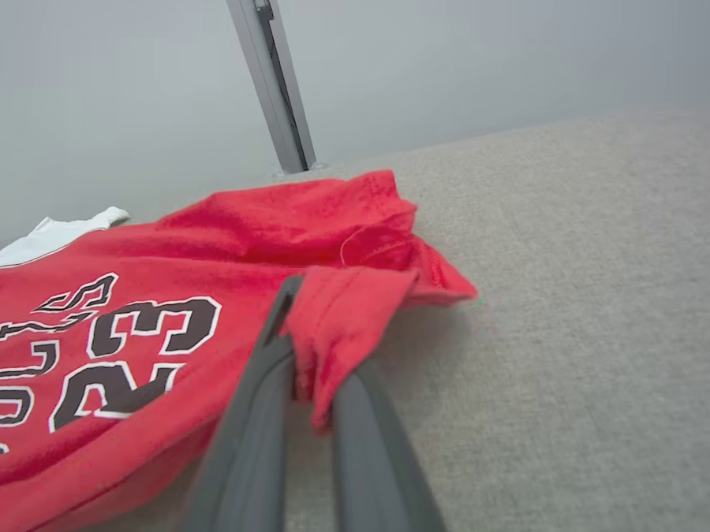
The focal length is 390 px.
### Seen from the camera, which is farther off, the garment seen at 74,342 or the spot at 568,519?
garment seen at 74,342

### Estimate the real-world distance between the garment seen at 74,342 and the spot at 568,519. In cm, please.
25.0

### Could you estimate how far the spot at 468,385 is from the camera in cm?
16.4

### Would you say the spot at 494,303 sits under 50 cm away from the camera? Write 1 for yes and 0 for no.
1

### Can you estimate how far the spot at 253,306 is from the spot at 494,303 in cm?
12.5

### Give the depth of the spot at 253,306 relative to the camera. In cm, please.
21.1

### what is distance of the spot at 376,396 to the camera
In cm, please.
6.5

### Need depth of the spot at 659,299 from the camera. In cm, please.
18.3

